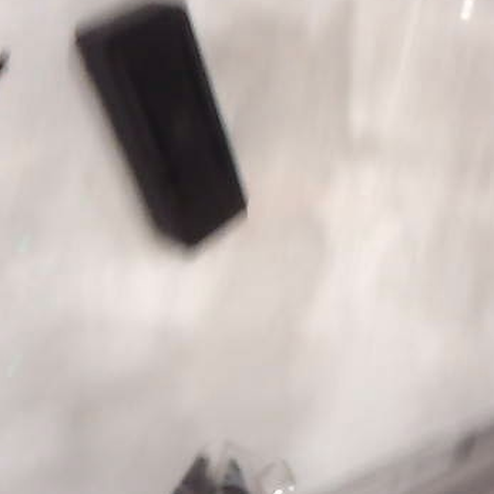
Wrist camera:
[request] If the robot shifts sideways to the camera's left, does it go away from or toward the black eraser?
[reply] toward
[request] Viewing the camera frame through a mirror by mistake, on which side of the gripper would the black eraser seem to be, left or right?
[reply] right
[request] Which side of the frame should the arm head for if it wants to touch the whiteboard at x=405, y=232: left or right?
[reply] right
